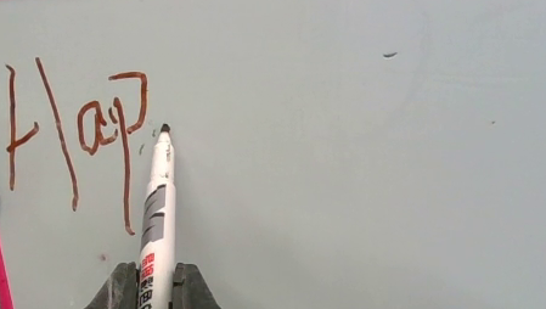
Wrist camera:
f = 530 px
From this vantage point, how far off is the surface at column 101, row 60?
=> 0.186 m
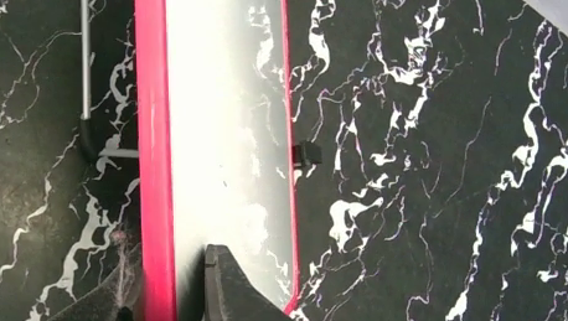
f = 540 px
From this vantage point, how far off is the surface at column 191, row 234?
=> 0.129 m
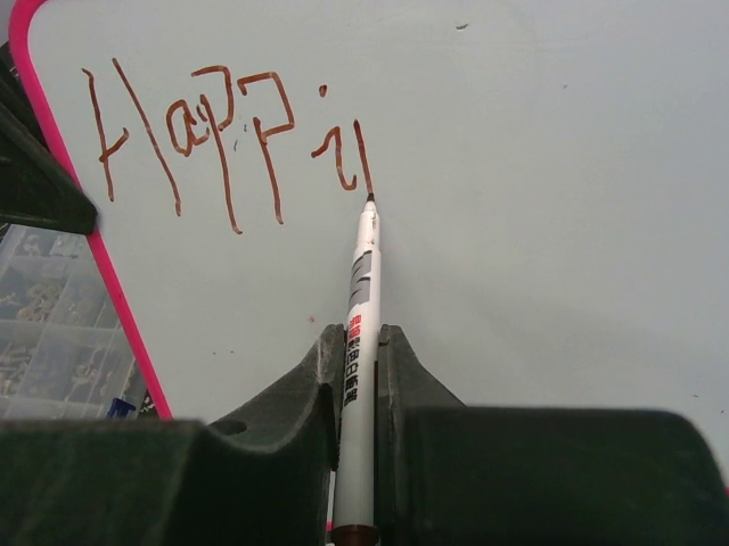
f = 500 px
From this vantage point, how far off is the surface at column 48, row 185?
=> 0.192 m
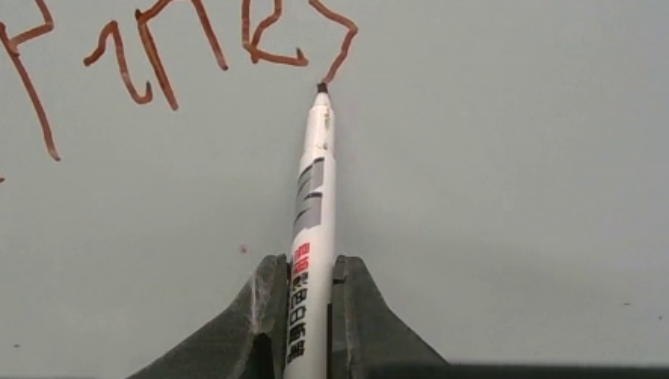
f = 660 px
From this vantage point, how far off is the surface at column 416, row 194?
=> 0.213 m
